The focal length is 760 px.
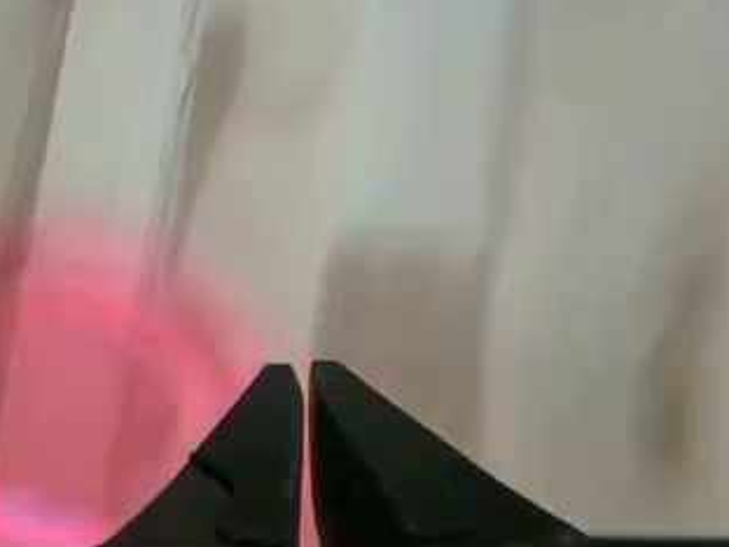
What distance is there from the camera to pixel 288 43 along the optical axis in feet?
0.676

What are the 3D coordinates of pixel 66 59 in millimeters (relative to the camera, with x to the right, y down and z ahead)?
(-89, -64, 217)

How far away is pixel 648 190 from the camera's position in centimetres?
18.7

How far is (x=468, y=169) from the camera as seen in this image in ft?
0.636

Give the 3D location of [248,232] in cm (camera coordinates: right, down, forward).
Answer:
(-3.1, -1.1, 20.0)

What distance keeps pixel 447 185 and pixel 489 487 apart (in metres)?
0.128

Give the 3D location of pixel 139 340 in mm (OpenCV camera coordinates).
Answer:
(-61, 18, 201)

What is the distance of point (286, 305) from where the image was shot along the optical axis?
196mm

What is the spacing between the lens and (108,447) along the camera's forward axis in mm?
197

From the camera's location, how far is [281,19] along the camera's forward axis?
0.207 meters

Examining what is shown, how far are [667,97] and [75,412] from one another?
0.168m

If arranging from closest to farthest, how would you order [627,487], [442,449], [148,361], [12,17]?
[442,449] < [627,487] < [148,361] < [12,17]

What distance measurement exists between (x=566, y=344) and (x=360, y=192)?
6.1cm

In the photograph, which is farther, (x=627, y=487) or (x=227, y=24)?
(x=227, y=24)

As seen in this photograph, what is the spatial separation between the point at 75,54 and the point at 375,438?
180mm

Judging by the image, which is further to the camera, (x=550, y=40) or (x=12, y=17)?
(x=12, y=17)

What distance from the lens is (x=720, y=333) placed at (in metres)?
0.181

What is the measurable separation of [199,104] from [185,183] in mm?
23

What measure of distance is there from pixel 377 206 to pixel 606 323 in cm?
5.9

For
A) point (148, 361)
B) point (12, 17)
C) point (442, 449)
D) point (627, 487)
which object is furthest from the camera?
point (12, 17)

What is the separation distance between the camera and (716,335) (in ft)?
0.593

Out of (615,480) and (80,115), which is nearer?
(615,480)

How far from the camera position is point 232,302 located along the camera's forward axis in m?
0.198
